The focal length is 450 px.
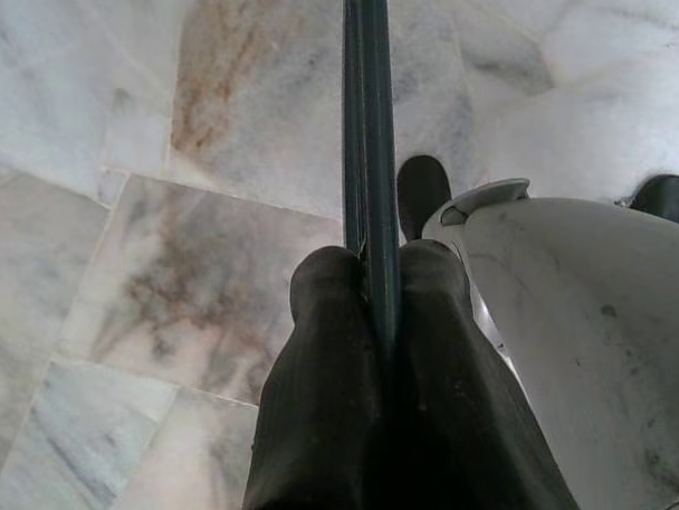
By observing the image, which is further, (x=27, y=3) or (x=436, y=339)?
(x=27, y=3)

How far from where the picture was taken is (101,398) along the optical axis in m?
0.71

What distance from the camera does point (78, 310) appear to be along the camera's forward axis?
68.7 cm

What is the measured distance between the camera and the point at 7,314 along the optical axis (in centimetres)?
70.1

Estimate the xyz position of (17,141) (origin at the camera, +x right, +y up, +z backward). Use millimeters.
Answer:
(-473, 166, -643)

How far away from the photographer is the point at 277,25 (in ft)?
1.88

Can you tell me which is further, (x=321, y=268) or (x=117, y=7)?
(x=117, y=7)

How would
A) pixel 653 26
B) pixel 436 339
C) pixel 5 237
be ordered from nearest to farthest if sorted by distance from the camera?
pixel 436 339 < pixel 653 26 < pixel 5 237

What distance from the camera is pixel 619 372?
117 mm

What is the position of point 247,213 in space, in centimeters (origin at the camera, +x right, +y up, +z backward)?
(-13.0, 5.9, -62.9)

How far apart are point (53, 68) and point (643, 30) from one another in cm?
77.7

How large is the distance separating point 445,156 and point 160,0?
0.43 meters

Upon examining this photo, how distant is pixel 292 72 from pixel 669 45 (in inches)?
18.32

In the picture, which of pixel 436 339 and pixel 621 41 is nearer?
pixel 436 339

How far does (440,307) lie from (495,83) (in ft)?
1.88

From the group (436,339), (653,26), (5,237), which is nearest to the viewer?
(436,339)

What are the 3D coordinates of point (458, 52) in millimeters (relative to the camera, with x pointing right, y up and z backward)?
(150, 256, -558)

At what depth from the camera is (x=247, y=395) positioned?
68.6 centimetres

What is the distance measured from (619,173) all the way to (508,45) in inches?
8.52

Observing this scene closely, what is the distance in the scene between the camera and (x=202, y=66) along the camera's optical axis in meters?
0.59

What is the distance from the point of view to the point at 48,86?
62.1 cm

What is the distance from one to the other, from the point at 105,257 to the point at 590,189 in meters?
0.69

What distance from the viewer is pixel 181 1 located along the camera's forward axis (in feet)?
1.90
